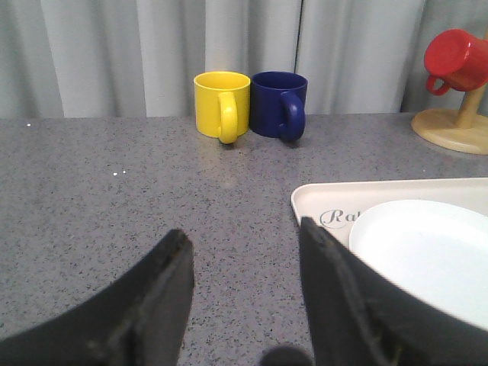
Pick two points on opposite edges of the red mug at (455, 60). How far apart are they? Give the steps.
Actual size ≈ 8.1 cm
Opposite edges: (455, 29), (455, 89)
Apparent size = 89 − 29 = 60 px
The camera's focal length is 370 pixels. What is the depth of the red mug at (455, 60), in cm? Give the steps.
Depth = focal length × actual size / apparent size = 370 × 8.1 / 60 = 50.0 cm
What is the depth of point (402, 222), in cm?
40.9
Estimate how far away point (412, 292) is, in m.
0.333
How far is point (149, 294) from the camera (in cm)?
7.9
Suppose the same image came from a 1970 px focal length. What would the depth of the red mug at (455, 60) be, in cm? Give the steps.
Depth = focal length × actual size / apparent size = 1970 × 8.1 / 60 = 265.9 cm
